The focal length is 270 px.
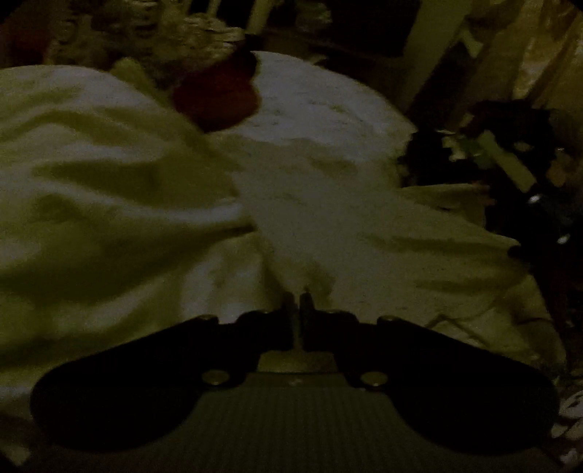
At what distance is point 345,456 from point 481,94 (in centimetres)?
241.0

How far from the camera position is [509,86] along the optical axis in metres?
1.26

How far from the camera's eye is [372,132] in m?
0.78

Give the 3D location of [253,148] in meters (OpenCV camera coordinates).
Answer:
(-0.095, -0.189, 0.558)

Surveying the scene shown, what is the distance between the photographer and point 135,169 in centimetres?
18.5

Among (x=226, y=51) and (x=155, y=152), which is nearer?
(x=155, y=152)

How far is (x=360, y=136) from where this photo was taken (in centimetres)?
73.8

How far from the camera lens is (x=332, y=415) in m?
0.05

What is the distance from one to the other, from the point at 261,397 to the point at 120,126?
23.9 centimetres

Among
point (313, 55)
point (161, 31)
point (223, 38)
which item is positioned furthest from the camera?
point (313, 55)

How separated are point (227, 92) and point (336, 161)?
0.33 metres

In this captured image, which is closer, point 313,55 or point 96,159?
point 96,159

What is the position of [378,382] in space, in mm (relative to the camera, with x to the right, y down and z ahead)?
(20, 36, 59)

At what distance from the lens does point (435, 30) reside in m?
1.75

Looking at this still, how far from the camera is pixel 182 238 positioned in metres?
0.20

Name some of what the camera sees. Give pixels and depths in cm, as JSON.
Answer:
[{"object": "white-sheeted bed", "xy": [328, 106], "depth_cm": 84.8}]

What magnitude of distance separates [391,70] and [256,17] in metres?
1.29

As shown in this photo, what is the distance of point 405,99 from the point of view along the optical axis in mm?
2291
